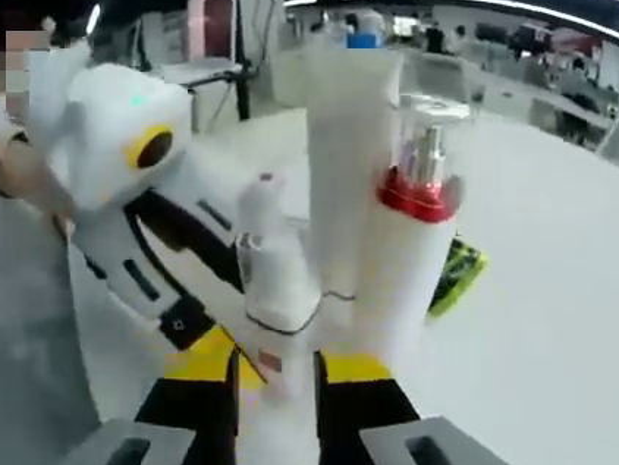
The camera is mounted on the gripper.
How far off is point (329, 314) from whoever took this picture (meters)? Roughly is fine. Approximately 0.23 m
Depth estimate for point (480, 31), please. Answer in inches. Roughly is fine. Approximately 130 in
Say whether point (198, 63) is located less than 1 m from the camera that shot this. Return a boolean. True
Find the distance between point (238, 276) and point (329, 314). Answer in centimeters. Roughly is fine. Approximately 8 cm
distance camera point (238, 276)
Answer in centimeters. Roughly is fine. Approximately 18 cm
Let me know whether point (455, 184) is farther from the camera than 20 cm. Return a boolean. False
